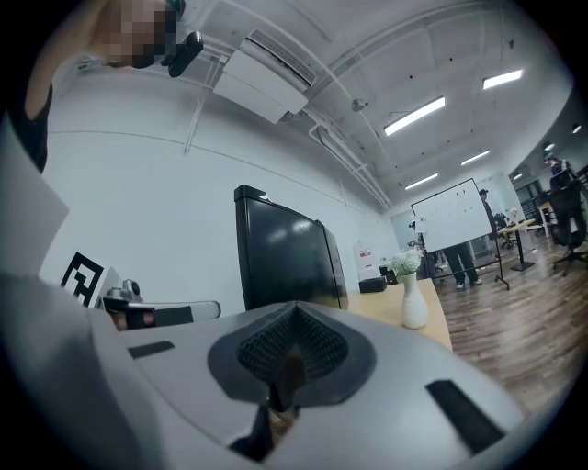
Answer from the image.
> Could you check which is nearer to the camera, pixel (296,138) or pixel (275,257)?
pixel (275,257)
> Could you check which is nearer to the camera, pixel (412,207) or pixel (211,184)?
pixel (211,184)
> Could you check which is nearer to the camera, pixel (245,233) or pixel (413,275)?
pixel (245,233)
> Say whether pixel (264,248) is located less than 100 millimeters from the camera that shot this. (Y/N)
N
> how far between pixel (412,207) and pixel (245,233)
In mm, please. Roughly is fine. Leave out the unit.
2940
